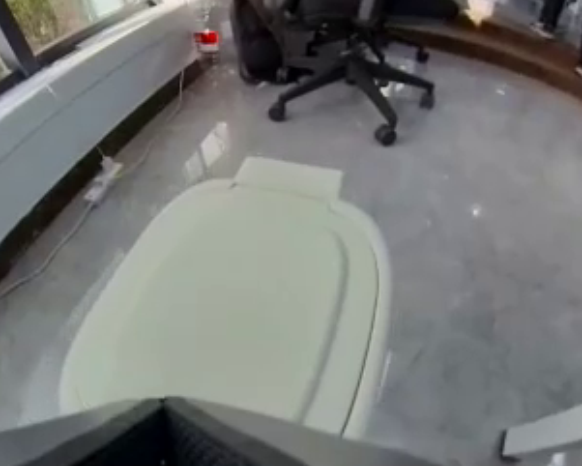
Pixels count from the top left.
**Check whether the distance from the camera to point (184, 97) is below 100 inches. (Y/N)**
Y.

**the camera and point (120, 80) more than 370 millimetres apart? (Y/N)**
Y.

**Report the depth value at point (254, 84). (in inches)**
About 51.5 inches.

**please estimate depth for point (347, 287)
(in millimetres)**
About 216 millimetres.

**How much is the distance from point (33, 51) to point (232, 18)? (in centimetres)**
About 85.2 centimetres.

